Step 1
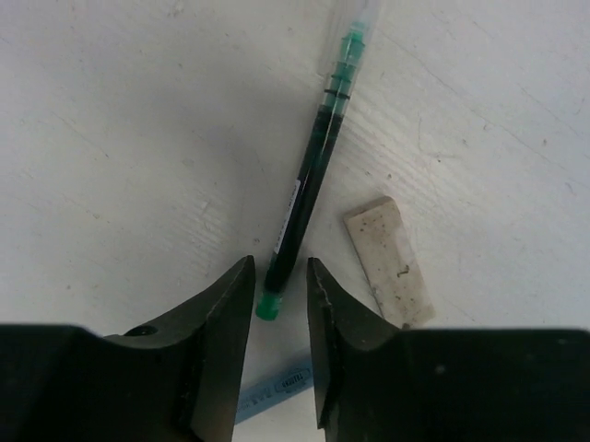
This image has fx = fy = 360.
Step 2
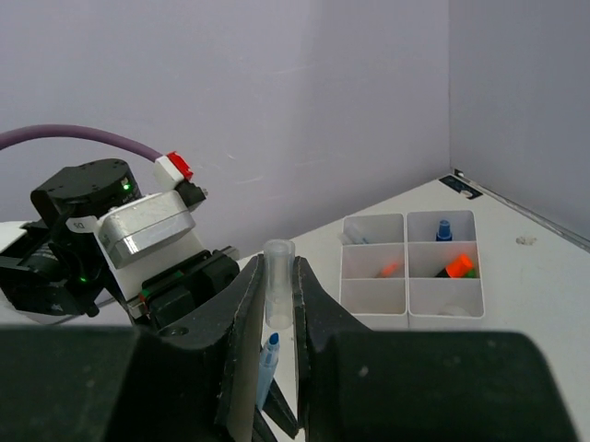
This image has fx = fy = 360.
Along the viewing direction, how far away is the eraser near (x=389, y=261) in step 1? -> roughly 13.8 cm
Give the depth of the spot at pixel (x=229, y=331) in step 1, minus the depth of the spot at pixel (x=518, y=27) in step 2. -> -48.5 cm
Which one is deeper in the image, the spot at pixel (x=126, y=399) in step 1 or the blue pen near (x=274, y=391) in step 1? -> the blue pen near (x=274, y=391) in step 1
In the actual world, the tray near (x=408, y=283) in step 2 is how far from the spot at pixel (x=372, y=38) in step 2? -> roughly 47.1 cm
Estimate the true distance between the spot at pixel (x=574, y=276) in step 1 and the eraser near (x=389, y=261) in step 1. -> roughly 8.6 cm
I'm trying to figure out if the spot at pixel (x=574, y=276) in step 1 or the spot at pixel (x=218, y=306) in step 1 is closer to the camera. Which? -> the spot at pixel (x=218, y=306) in step 1
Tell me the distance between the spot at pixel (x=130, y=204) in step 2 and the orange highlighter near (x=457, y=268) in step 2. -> roughly 44.7 cm
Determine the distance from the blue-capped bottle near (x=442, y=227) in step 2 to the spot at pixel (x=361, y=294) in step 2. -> roughly 15.2 cm
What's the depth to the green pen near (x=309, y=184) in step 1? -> roughly 13.5 cm
